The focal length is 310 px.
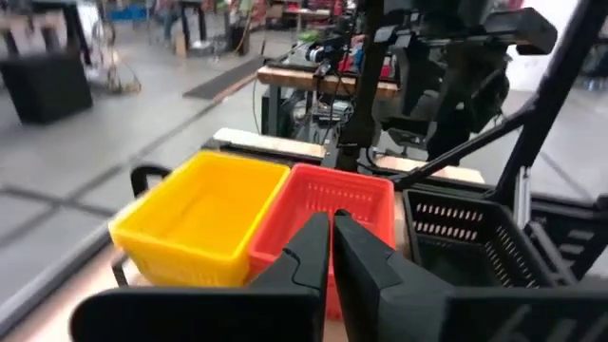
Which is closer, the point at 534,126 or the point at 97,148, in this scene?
the point at 534,126

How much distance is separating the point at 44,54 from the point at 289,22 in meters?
3.797

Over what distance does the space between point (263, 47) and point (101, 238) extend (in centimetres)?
549.8

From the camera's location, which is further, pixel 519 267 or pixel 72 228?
pixel 72 228

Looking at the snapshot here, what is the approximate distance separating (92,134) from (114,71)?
1.629 metres

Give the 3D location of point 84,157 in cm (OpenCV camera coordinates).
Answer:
(-181.7, -13.4, 249.3)

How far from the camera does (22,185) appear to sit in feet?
6.909

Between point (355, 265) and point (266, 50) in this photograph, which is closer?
point (355, 265)

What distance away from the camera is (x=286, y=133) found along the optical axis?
2.321 meters

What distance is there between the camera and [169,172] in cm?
66.9

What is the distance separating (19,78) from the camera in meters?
2.639

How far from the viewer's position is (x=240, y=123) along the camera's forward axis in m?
3.273

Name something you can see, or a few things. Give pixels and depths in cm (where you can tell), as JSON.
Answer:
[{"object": "black basket", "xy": [465, 249], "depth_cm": 58.1}, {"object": "yellow basket", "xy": [204, 218], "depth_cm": 34.8}, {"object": "red-orange basket", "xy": [341, 202]}]

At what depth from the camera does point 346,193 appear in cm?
36.2

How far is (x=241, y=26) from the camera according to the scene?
5.493 meters

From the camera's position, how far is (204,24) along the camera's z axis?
5435 mm

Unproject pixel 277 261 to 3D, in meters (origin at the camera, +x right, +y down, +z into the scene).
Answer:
(-0.006, 0.020, 0.070)

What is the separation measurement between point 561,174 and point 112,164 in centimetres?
377.4
